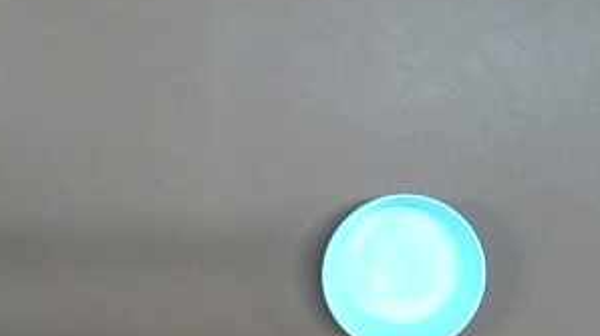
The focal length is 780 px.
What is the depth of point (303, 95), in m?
0.60
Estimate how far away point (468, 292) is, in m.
0.60
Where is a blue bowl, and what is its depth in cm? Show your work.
Pixel: (405, 270)
Opposite edges: (323, 273), (486, 273)
Span in pixels = 486 − 323 = 163 px
Actual span ≈ 12.4 cm
Depth = focal length × actual span ÷ span in pixels = 780 × 12.4 ÷ 163 = 59.3 cm
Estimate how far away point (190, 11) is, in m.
0.60
